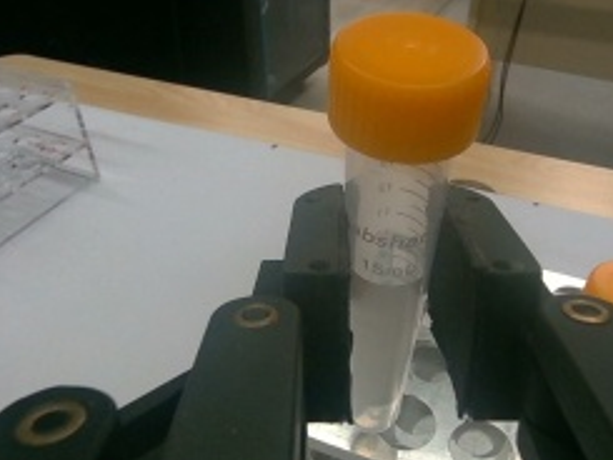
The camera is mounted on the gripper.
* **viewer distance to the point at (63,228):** 36.1 centimeters
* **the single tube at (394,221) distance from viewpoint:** 7.3 centimeters
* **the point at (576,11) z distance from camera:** 126.0 centimeters
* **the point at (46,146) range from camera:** 38.7 centimeters
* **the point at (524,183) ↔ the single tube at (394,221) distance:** 38.0 centimeters
